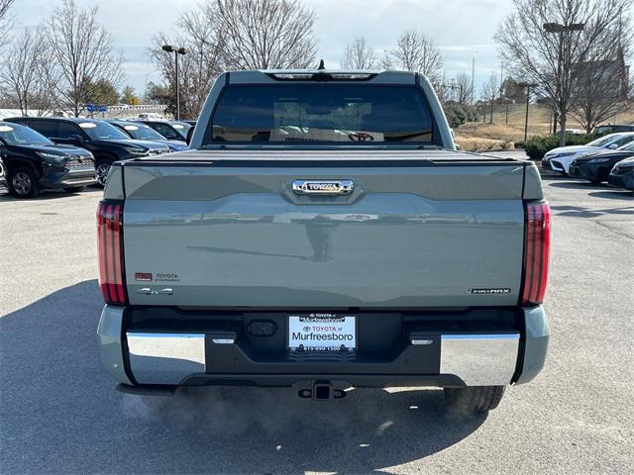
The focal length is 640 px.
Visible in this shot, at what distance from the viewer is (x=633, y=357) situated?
17.5ft

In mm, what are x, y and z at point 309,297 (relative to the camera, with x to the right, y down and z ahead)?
(-37, 296, 3184)

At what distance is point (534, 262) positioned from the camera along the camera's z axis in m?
3.12

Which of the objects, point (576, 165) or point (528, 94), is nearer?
point (576, 165)

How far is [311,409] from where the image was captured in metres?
4.27

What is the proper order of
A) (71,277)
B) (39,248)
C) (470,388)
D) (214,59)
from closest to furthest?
(470,388), (71,277), (39,248), (214,59)

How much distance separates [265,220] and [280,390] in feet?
6.20

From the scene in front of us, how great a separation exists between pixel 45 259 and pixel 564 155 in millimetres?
18627

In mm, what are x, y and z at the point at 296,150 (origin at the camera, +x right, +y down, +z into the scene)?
(-146, -623, 4629)

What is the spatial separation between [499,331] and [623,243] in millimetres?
8465

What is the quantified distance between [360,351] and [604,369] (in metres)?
2.73

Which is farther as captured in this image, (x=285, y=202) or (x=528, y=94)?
(x=528, y=94)

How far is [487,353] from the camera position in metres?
3.18

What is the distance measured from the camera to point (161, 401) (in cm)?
442

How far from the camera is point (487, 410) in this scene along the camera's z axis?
4074 mm

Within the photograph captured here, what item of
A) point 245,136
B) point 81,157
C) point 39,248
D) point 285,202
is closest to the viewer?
point 285,202

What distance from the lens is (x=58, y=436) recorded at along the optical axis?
12.6ft

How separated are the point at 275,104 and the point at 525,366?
116 inches

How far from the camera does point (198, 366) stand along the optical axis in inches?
127

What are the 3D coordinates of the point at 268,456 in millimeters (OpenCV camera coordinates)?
(-271, 1239, 3637)

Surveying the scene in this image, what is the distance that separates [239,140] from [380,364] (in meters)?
2.62

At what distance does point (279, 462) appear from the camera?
11.7ft
